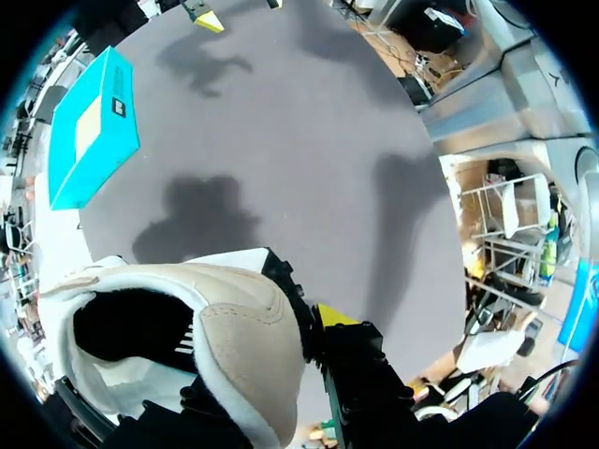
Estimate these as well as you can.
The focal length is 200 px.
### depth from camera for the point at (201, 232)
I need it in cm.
35.6 centimeters

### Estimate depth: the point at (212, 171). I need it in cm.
34.6 centimeters

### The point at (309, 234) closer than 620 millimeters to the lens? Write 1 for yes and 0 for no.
1

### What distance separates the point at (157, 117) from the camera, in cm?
31.7 centimeters

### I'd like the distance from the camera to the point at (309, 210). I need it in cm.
37.1 centimeters

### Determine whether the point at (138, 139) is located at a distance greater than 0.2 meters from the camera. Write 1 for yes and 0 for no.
1

